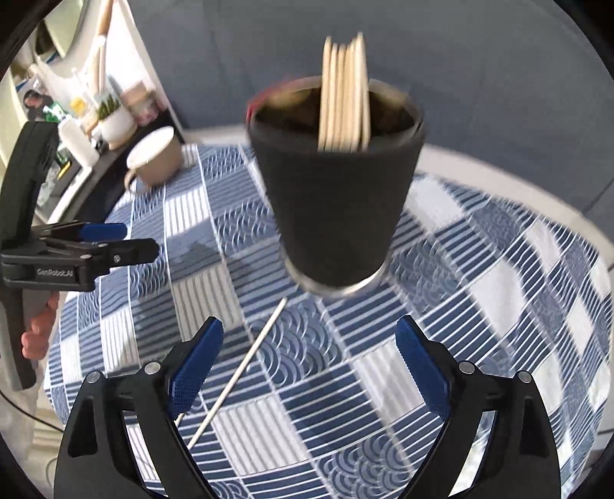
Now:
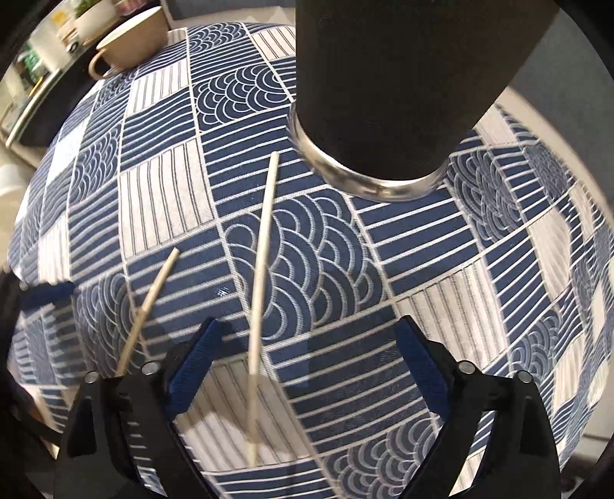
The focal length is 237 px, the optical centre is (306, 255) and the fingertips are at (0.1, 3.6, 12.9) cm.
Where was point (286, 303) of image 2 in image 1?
[286, 366]
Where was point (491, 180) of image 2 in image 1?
[429, 263]
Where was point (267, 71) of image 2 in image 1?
[263, 205]
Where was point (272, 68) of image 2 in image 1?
[266, 201]
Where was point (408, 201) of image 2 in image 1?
[359, 297]
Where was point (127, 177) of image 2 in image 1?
[178, 287]
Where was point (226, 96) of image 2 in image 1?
[238, 228]
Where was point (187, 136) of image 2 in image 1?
[215, 259]
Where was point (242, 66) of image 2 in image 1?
[245, 199]
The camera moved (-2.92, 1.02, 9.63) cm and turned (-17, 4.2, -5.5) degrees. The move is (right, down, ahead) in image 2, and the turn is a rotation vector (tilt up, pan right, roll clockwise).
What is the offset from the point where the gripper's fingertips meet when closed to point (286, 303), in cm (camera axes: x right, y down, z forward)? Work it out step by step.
Match in image 1: (286, 366)
Lens distortion: small
Corrected for the turn = (286, 366) rotated by (17, -4.2, 5.5) degrees = (264, 286)
Parallax in x = 264 - 286 = -22 px
Pixels from centre = 264 - 306 = -42 px
Depth = (focal length * move right - pixels from centre * move ahead) / parallax = (237 * (-2.92) - (-42) * 9.63) / (-22) = (-692.04 - (-404.46)) / (-22) = -287.58 / (-22) = 13.1 cm
Right of the camera = (x - centre x) * depth / focal length = (286 - 306) * 13.1 / 237 = -1.1 cm
Down from the camera = (y - centre y) * depth / focal length = (303 - 255) * 13.1 / 237 = 2.7 cm
From the fingertips = (right, down, depth) - fingertips = (-1.1, 2.7, 13.1) - (0.1, 3.6, 12.9) = (-1.2, -0.9, 0.2) cm
Would the fingertips close on that exact spot? yes
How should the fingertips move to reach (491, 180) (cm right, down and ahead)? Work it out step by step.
Match in image 1: (429, 263)
Lens distortion: too large to triangulate
Depth ≈ 14.1 cm
Right of the camera ≈ 14.9 cm
Down from the camera ≈ -6.1 cm
From the fingertips = (right, down, depth) - fingertips = (14.9, -6.1, 14.1) - (0.1, 3.6, 12.9) = (14.8, -9.7, 1.2) cm
Would the fingertips close on that exact spot? no
